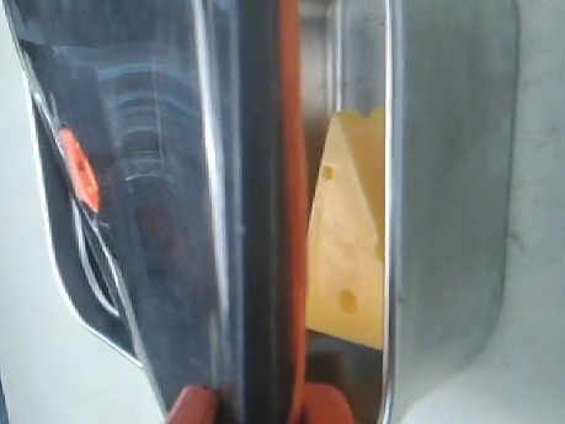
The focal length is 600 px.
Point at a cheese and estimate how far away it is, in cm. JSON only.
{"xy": [346, 243], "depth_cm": 17.4}
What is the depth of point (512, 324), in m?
0.17
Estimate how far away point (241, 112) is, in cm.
7.6
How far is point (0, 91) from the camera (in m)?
0.49
